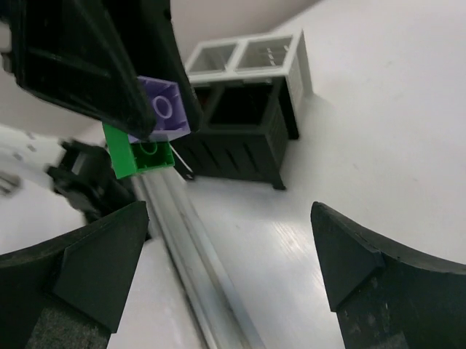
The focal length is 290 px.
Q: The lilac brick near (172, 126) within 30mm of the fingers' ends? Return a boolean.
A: false
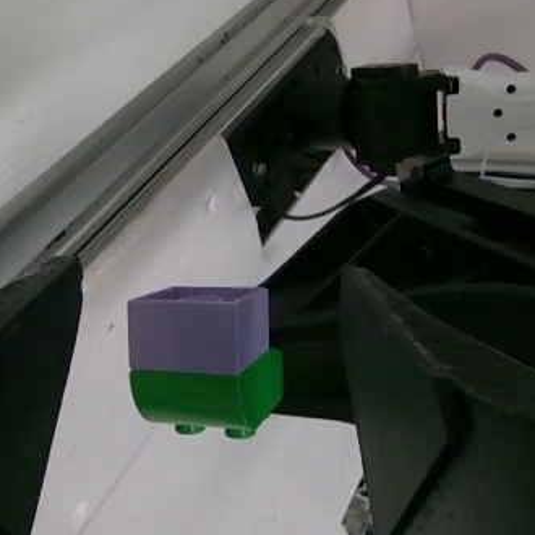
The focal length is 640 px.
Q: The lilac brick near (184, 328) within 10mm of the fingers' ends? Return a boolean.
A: false
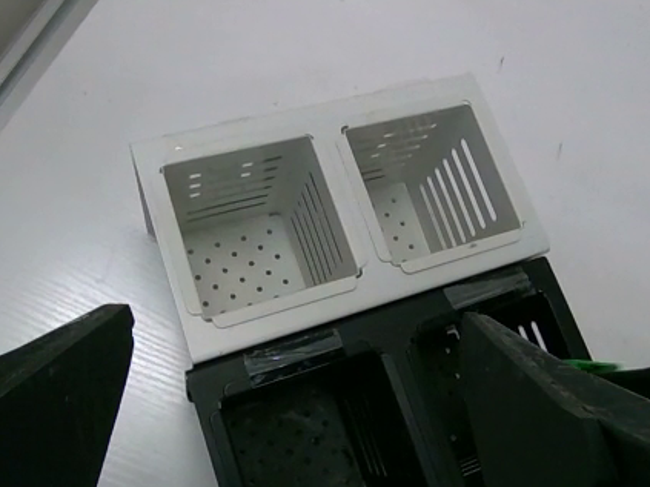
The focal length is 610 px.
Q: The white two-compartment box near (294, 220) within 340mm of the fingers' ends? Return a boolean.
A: true
